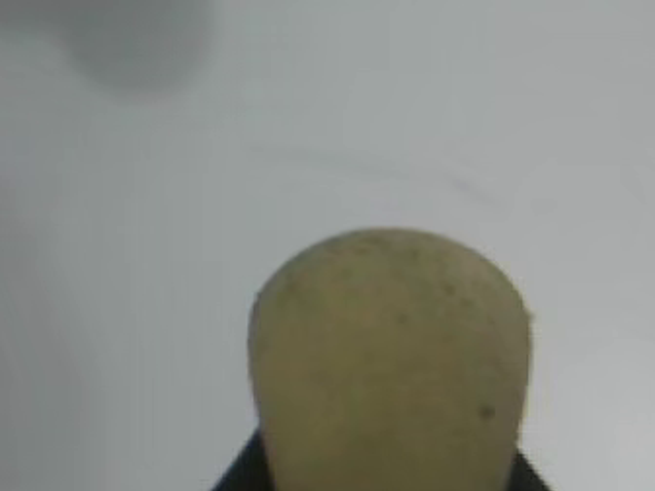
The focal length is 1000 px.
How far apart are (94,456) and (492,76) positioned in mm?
175

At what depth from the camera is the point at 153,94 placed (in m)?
0.316

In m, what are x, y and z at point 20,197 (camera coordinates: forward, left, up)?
(0.320, 0.096, 0.015)

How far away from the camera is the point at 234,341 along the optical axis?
1.055 ft

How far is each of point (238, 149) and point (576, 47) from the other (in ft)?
0.366

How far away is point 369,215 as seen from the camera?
317mm

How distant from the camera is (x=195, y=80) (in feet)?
1.036

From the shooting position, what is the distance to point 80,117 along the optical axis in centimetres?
31.7

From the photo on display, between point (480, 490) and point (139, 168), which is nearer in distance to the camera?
point (480, 490)

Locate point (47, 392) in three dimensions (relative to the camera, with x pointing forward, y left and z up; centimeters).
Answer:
(32.4, 8.8, -4.6)

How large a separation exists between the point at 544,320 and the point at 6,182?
176 mm

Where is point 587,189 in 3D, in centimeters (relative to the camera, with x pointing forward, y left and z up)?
(31.5, -8.3, 1.8)

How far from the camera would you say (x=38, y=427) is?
0.325 m

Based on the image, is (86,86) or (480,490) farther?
(86,86)

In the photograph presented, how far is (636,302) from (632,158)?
0.046m

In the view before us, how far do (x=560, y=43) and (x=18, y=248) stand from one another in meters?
0.183

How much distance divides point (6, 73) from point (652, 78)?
0.203 m

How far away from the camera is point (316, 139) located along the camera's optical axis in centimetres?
31.6

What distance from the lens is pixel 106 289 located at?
32.1cm

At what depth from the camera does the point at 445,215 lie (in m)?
0.317

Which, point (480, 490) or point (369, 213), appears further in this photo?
point (369, 213)
